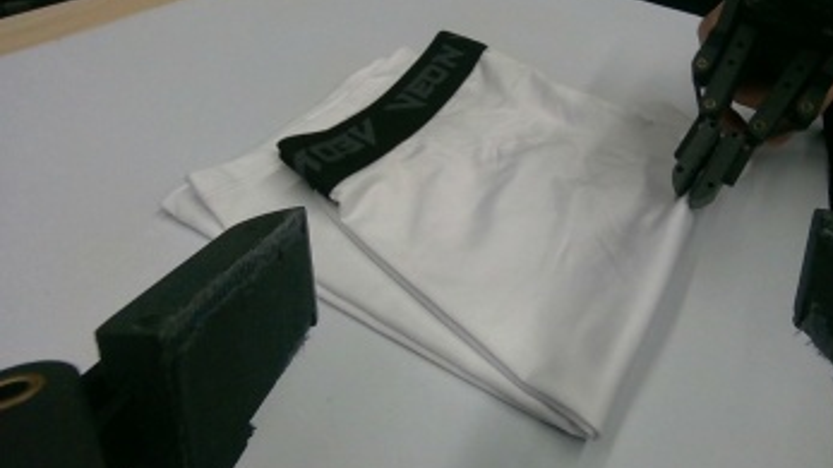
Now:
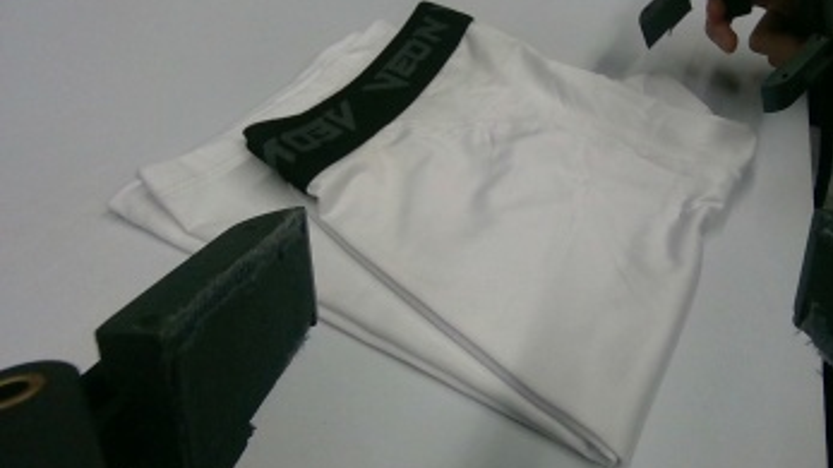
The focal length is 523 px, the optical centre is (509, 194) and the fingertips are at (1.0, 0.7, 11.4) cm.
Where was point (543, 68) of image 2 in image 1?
[550, 92]
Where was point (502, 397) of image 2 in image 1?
[494, 381]
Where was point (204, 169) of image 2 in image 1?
[243, 175]
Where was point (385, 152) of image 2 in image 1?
[401, 164]
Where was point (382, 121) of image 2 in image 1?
[400, 137]
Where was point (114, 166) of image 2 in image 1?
[167, 171]
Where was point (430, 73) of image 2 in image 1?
[446, 95]
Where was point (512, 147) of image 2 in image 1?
[516, 162]
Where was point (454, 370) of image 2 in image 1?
[454, 358]
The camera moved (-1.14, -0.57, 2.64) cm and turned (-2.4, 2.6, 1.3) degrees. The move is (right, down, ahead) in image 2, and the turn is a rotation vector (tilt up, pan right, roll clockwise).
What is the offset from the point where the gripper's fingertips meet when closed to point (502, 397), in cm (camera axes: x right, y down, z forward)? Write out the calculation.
Same point in image 1: (494, 381)
Lens distortion: small
Without the rotation = (494, 381) rotated by (2.4, -2.6, -1.3) degrees = (475, 358)
Shift in y = 358 - 397 = -39 px
Pixels from centre = 358 - 194 = 164 px
Depth = (focal length * move down - pixels from centre * move ahead) / shift = (523 * (-0.57) - 164 * 2.64) / (-39) = (-298.11 - 432.96) / (-39) = -731.07 / (-39) = 18.7 cm
Right of the camera = (x - centre x) * depth / focal length = (502 - 509) * 18.7 / 523 = -0.3 cm
Down from the camera = (y - centre y) * depth / focal length = (397 - 194) * 18.7 / 523 = 7.3 cm
Offset = (right, down, depth) - fingertips = (-0.3, 7.3, 18.7) - (1.0, 0.7, 11.4) = (-1.3, 6.6, 7.3) cm
Between the fingers? no
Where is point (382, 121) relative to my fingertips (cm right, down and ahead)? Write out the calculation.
Same point in image 1: (400, 137)
Lens distortion: small
Without the rotation = (400, 137) rotated by (2.4, -2.6, -1.3) degrees = (373, 117)
Shift in x = 373 - 382 = -9 px, too small to triangulate
Depth by eye ≈ 27.4 cm
Right of the camera = (x - centre x) * depth / focal length = (382 - 509) * 27.4 / 523 = -6.7 cm
Down from the camera = (y - centre y) * depth / focal length = (121 - 194) * 27.4 / 523 = -3.8 cm
Offset = (right, down, depth) - fingertips = (-6.7, -3.8, 27.4) - (1.0, 0.7, 11.4) = (-7.7, -4.5, 16.0) cm
Between the fingers? no
